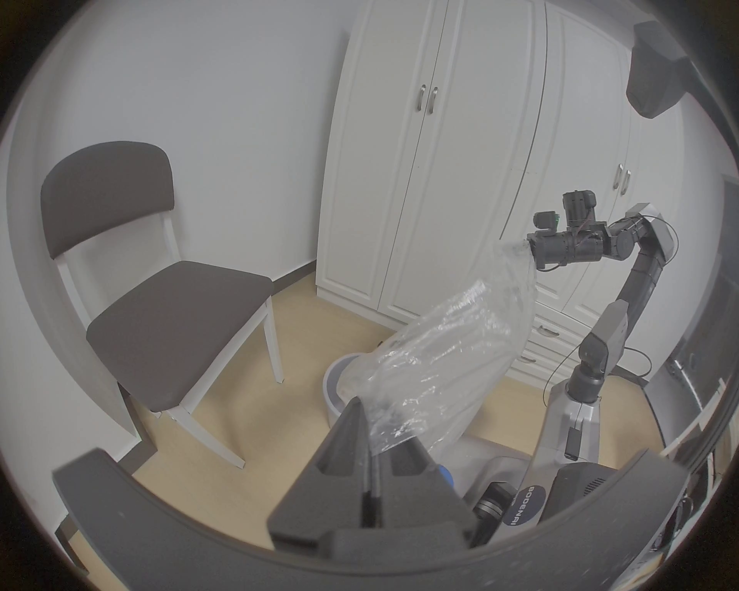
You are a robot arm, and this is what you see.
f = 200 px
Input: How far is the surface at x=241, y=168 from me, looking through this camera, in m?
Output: 0.632m
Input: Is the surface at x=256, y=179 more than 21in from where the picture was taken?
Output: yes
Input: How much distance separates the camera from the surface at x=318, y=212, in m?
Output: 1.222m
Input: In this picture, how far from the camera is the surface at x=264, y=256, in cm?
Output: 96.0cm
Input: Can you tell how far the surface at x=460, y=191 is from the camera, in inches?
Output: 25.2in
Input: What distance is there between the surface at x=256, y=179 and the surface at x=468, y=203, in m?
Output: 0.882m
